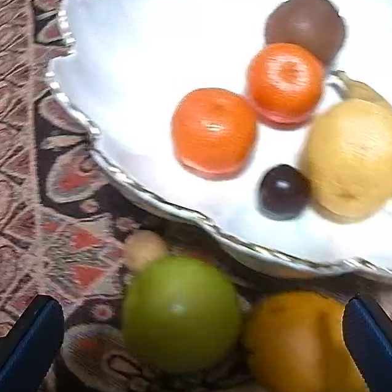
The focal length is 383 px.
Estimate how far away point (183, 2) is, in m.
0.255
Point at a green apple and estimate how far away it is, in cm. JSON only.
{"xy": [180, 313], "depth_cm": 13.2}
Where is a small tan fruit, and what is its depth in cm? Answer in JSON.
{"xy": [145, 249], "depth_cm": 16.8}
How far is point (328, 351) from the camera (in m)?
0.132
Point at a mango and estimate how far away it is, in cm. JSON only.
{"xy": [303, 350], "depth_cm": 13.3}
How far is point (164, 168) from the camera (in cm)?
19.5
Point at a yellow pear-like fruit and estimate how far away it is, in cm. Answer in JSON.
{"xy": [351, 162], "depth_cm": 15.7}
